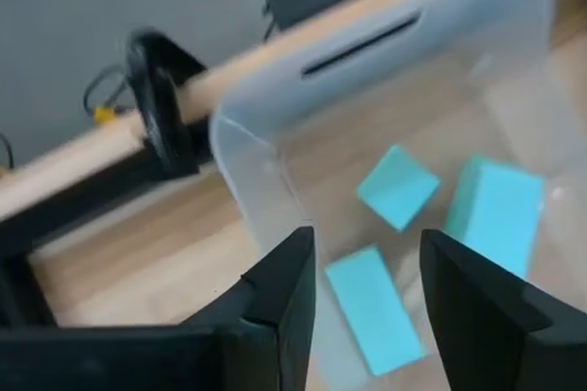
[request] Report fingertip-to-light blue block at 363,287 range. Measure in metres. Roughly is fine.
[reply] approximately 0.11 metres
